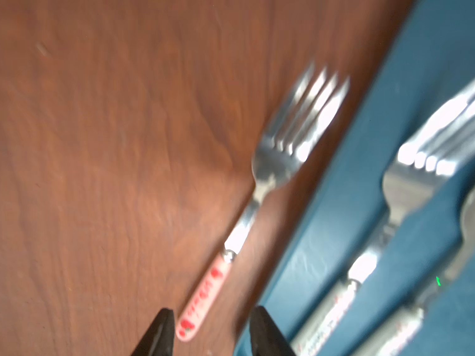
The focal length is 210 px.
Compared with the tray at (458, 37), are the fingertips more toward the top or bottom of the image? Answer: bottom
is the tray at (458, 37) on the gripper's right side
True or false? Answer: true
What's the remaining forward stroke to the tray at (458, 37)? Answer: 31 millimeters
